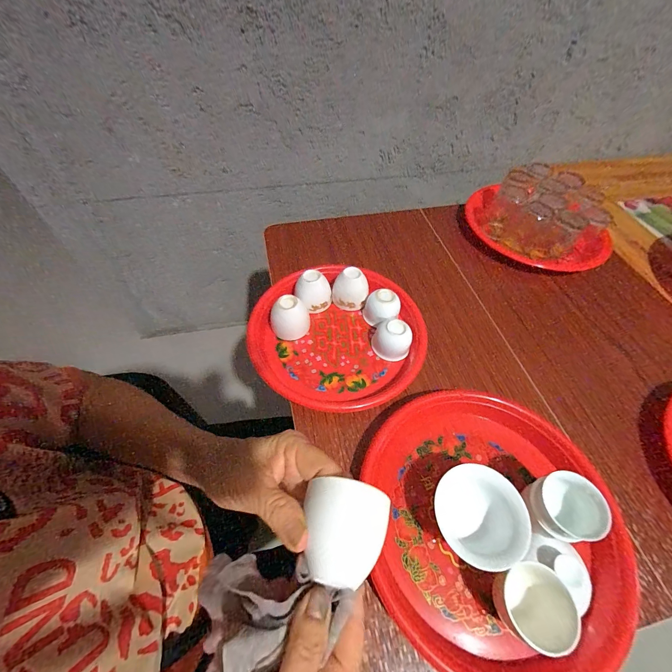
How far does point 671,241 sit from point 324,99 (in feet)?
2.614

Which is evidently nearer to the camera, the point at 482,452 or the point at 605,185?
the point at 482,452

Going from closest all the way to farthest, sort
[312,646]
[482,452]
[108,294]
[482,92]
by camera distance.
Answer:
[312,646] → [482,452] → [482,92] → [108,294]

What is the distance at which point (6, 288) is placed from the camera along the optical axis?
34.10 inches

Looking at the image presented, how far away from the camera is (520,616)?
0.912ft

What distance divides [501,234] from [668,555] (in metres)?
0.510

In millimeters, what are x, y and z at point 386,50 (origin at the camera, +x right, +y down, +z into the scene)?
(96, -540, 592)

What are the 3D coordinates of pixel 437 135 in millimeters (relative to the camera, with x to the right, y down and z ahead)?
(239, -470, 732)

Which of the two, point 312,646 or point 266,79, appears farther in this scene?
point 266,79

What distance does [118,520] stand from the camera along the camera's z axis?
0.881 feet

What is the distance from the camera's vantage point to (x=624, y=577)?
27.9cm

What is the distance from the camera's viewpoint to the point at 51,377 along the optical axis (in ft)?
0.918

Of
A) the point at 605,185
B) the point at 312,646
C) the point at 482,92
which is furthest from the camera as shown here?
the point at 605,185

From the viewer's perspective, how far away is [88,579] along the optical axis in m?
0.231

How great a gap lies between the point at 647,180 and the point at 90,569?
4.344 ft

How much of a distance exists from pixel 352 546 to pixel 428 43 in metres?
0.809

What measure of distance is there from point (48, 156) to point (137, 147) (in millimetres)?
168

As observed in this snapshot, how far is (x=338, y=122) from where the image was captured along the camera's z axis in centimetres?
67.7

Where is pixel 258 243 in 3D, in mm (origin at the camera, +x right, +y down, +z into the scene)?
(-217, -260, 874)

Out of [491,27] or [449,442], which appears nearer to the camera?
[449,442]

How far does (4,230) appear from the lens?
2.432 feet

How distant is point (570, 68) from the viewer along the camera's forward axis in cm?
66.0

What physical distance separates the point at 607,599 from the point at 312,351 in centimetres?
38.4
